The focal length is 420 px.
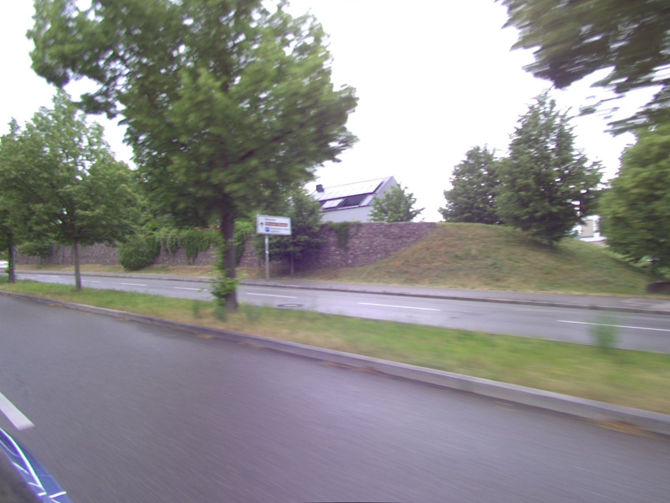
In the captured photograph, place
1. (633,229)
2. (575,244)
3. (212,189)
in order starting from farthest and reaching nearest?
(575,244) → (633,229) → (212,189)

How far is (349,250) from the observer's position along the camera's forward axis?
86.8 feet

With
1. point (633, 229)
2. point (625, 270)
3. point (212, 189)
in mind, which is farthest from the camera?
point (625, 270)

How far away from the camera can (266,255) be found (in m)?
23.8

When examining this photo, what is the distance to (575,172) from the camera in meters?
21.8

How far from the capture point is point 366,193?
4784cm

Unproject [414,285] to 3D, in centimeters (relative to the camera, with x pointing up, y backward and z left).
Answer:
(-160, -1995, -384)

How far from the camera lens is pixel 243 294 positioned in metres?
10.2

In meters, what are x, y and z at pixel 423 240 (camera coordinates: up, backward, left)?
(0.62, -24.44, -5.23)

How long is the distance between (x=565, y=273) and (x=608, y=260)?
23.9ft

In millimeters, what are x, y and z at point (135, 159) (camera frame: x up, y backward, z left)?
(1865, -8979, 4183)

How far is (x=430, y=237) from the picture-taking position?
2421cm

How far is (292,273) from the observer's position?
90.3ft

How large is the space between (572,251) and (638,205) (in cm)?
890

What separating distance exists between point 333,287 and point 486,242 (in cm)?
943

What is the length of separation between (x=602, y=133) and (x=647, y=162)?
13058 mm

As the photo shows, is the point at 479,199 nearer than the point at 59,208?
No

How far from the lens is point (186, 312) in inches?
401

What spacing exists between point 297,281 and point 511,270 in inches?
469

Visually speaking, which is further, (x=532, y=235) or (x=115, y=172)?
(x=532, y=235)

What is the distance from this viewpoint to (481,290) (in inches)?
673

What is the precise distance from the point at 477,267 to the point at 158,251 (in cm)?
3175

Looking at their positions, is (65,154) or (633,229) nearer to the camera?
(633,229)
